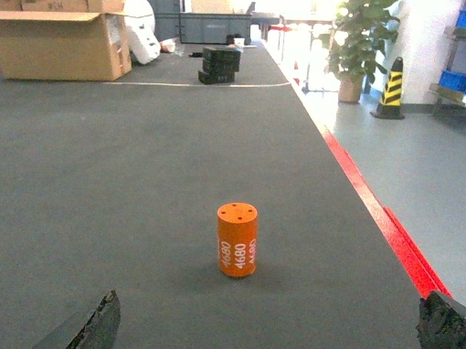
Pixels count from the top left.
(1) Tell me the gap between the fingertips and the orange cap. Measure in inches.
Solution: 11.9
